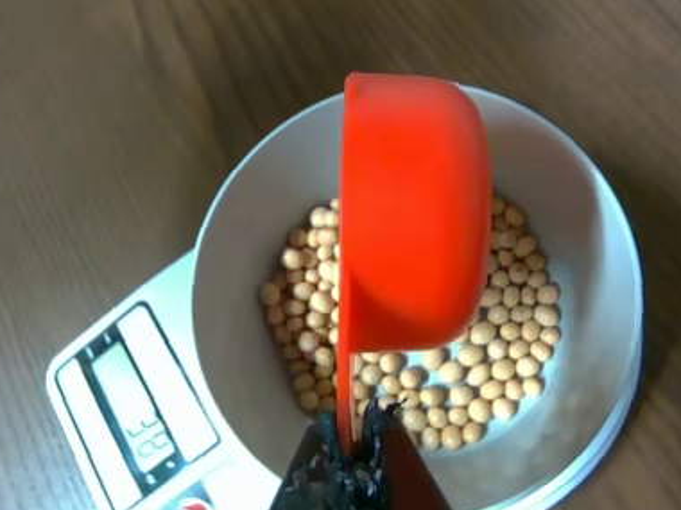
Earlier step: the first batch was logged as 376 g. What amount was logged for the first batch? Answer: 376 g
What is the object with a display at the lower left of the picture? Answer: A digital scale
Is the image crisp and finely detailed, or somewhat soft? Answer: The image is somewhat soft, with fine detail slightly blurred.
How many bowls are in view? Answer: There is one bowl.
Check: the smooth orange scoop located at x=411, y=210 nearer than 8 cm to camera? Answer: no
